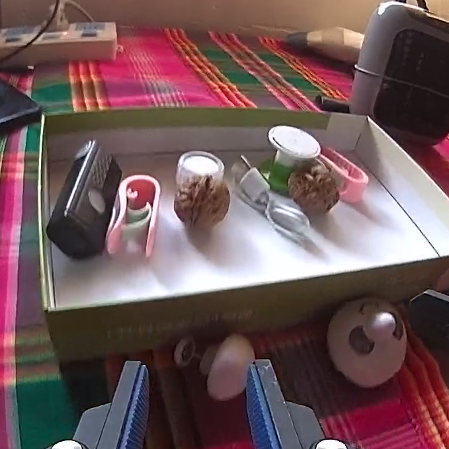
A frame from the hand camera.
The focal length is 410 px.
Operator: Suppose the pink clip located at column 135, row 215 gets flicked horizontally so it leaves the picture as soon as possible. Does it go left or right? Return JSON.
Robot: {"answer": "left"}
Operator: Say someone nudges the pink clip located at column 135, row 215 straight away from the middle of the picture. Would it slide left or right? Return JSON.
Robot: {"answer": "left"}
